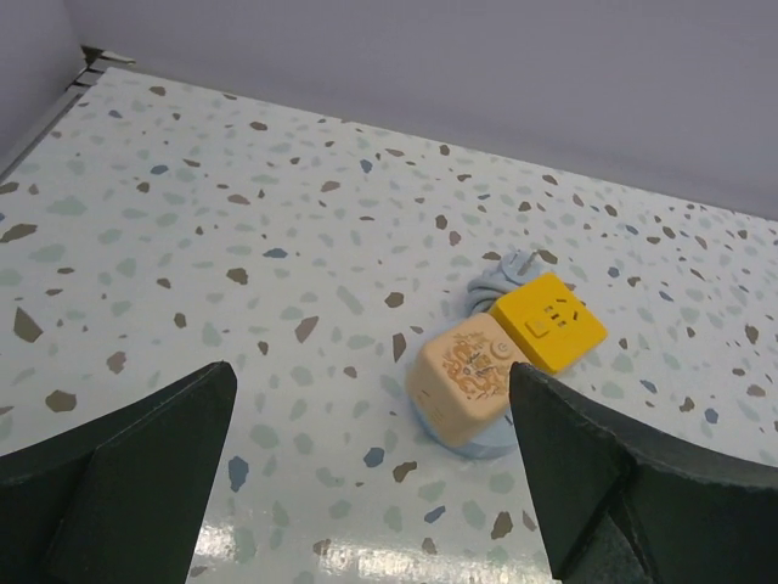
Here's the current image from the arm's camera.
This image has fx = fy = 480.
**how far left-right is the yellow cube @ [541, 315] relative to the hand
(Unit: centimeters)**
I'd say 10.3 cm to the right.

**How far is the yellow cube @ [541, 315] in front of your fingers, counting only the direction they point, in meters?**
That'd be 0.114 m.

